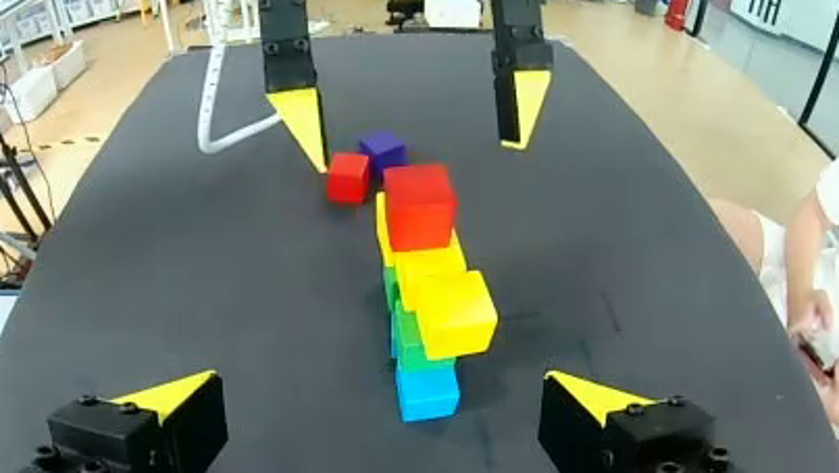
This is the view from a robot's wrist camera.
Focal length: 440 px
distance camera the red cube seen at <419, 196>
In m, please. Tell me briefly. The red cube seen at <419, 196> lies at roughly 0.20 meters from the camera.
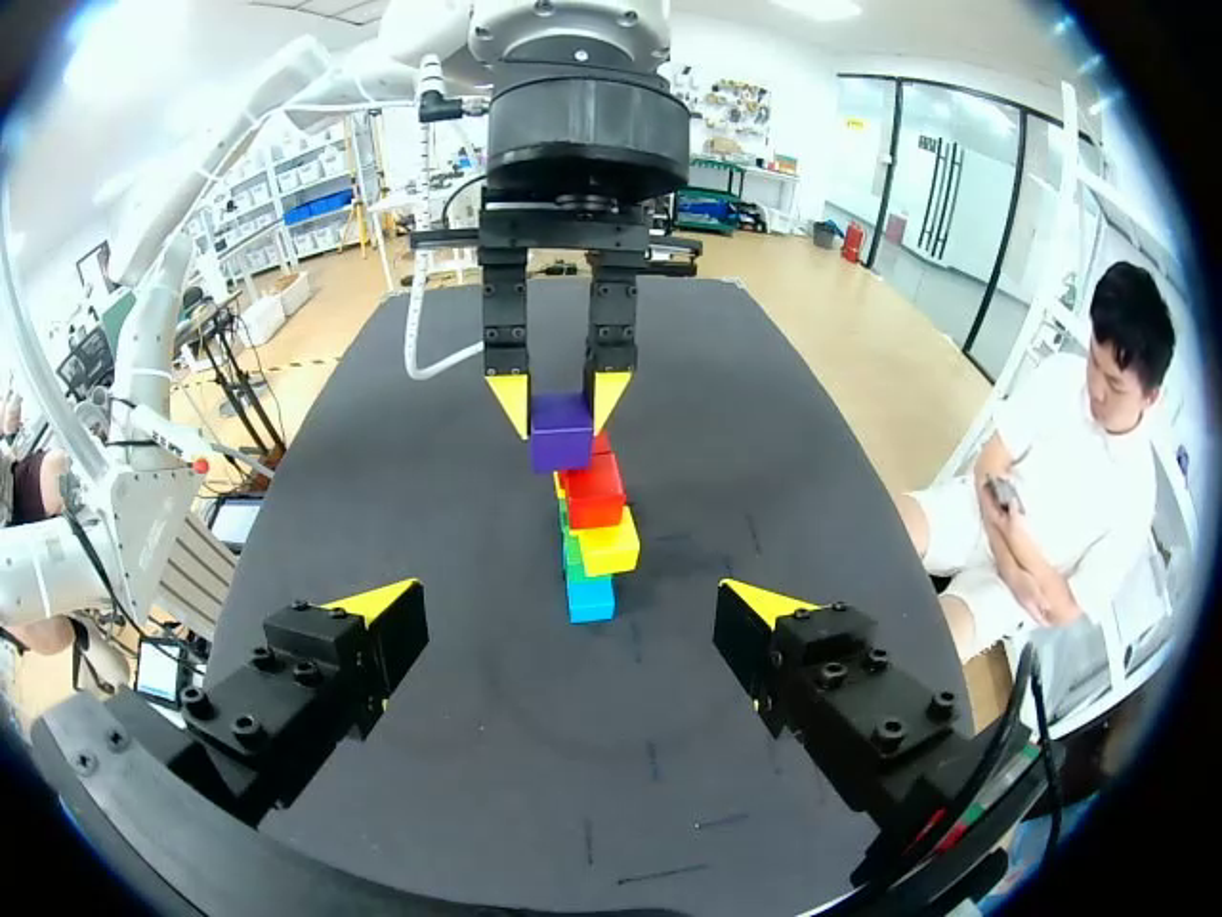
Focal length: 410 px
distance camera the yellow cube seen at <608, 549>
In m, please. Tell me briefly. The yellow cube seen at <608, 549> lies at roughly 0.22 meters from the camera.
